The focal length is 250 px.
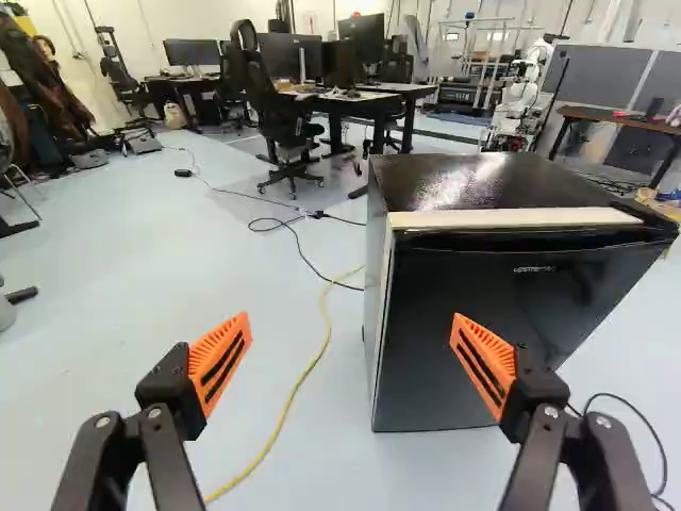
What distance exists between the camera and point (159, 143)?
367.6 centimetres

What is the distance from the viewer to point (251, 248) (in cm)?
170.4

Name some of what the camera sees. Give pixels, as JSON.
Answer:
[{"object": "yellow cable", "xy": [298, 385]}]

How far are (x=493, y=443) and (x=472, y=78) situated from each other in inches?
245.02

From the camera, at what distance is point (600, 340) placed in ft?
3.773

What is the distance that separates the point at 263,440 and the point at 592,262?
1001 mm

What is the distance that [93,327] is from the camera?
1206 mm

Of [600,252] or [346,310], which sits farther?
[346,310]

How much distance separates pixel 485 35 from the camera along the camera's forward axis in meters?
5.029

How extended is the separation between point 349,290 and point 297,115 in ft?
4.552

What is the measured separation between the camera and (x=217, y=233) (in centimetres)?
185.7

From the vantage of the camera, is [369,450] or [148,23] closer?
[369,450]

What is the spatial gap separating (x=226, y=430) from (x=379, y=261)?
811mm

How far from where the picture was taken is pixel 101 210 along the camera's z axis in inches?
85.92

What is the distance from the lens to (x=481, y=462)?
31.47 inches

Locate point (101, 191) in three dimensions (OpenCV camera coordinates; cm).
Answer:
(-252.2, -75.9, 251.3)

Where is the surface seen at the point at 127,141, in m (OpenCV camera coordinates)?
(-3.086, -1.724, 3.429)

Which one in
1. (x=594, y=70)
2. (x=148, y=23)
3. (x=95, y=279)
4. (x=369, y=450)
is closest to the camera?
(x=369, y=450)
